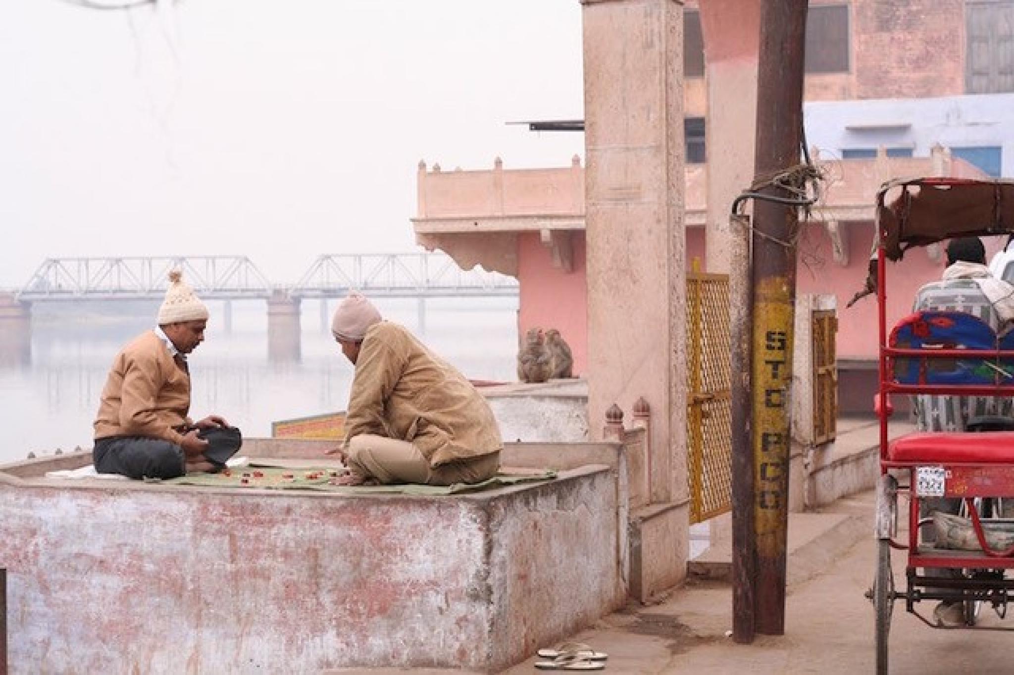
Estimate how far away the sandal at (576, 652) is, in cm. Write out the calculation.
Edge pixels: (536, 652), (607, 654)
Actual span ≈ 33.0 cm
Span in the image = √((607 − 536)² + (654 − 652)²) = 71 px
Focal length ≈ 1730 px
Distance = focal length × actual span / span in the image = 1730 × 33.0 / 71 = 804.1 cm
